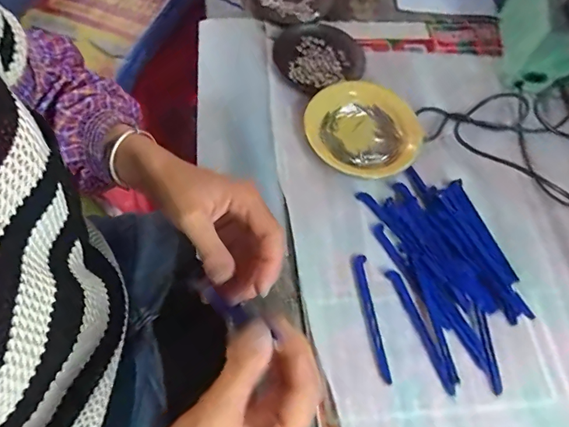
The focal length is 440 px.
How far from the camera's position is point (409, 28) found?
0.62 m

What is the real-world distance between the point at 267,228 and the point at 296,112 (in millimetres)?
247

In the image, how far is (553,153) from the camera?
0.54m

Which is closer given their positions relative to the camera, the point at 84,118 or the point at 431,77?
the point at 84,118

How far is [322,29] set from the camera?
576 millimetres

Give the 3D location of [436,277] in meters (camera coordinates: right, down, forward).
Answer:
(0.152, 0.064, 0.450)

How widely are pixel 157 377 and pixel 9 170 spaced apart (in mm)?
295

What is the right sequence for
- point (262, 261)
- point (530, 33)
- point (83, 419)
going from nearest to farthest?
1. point (262, 261)
2. point (83, 419)
3. point (530, 33)

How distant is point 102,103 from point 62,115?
36 millimetres

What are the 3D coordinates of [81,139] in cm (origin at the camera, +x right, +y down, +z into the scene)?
(-18.2, -6.6, 38.3)

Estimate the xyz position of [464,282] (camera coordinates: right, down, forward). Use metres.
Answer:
(0.179, 0.069, 0.449)

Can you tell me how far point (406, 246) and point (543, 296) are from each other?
14.4 centimetres

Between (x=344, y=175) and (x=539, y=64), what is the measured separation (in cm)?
27.2

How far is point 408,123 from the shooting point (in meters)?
0.52

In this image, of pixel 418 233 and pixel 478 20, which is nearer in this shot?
pixel 418 233

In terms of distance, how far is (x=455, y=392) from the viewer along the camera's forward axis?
1.326ft

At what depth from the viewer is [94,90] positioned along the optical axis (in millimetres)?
382

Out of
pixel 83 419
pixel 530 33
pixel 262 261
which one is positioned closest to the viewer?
pixel 262 261

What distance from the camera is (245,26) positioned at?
0.58m

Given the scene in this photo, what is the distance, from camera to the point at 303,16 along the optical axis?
59.1 centimetres

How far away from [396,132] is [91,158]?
339 mm

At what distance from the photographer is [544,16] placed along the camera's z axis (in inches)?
20.93

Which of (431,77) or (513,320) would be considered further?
(431,77)
